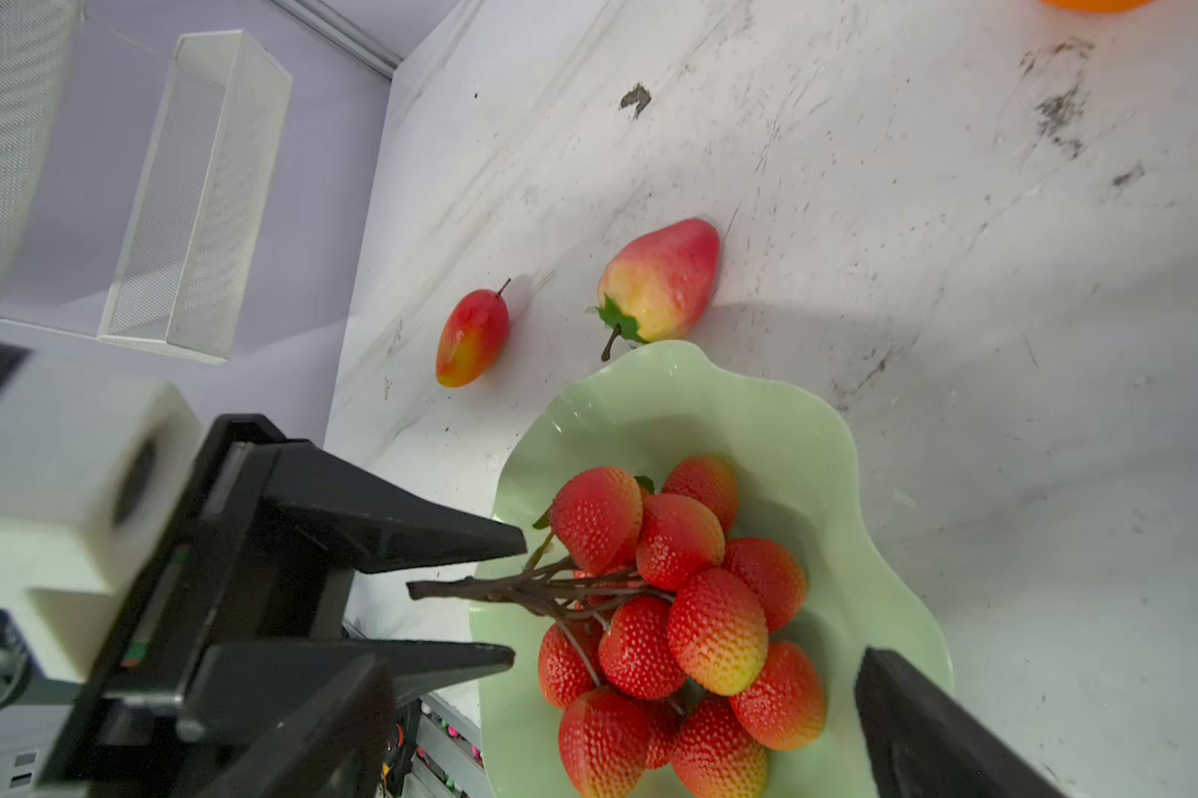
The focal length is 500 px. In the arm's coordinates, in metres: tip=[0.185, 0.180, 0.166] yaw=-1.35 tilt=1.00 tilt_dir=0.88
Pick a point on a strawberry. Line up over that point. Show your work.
Strawberry: at (778, 708)
Going straight down, the gripper lands at: (840, 612)
Error right in the image ~ -0.029 m
Error up in the image ~ -0.034 m
Image right, in the arm's axes = (cos(yaw), sin(yaw)) = (cos(-1.35), sin(-1.35)) = (0.219, -0.976)
Image up, in the arm's axes = (-sin(yaw), cos(yaw)) = (0.976, 0.219)
Move = error right * image right + error up * image up = -0.029 * (0.219, -0.976) + (-0.034) * (0.976, 0.219) = (-0.040, 0.021) m
New position = tip + move = (0.185, 0.180) + (-0.040, 0.021) = (0.145, 0.201) m
Distance to move = sqrt((-0.040)**2 + 0.021**2) = 0.045 m
Lined up to begin with (within 0.02 m)? 0.045 >= 0.02, so no
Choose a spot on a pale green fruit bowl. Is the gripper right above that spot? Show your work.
Pale green fruit bowl: at (659, 410)
Going straight down, the gripper lands at: (840, 612)
Error right in the image ~ -0.078 m
Error up in the image ~ 0.082 m
Image right, in the arm's axes = (cos(yaw), sin(yaw)) = (cos(-1.35), sin(-1.35)) = (0.219, -0.976)
Image up, in the arm's axes = (-sin(yaw), cos(yaw)) = (0.976, 0.219)
Move = error right * image right + error up * image up = -0.078 * (0.219, -0.976) + 0.082 * (0.976, 0.219) = (0.063, 0.094) m
New position = tip + move = (0.185, 0.180) + (0.063, 0.094) = (0.248, 0.274) m
Distance to move = sqrt(0.063**2 + 0.094**2) = 0.113 m
Lined up (within 0.02 m)? 0.113 >= 0.02, so no
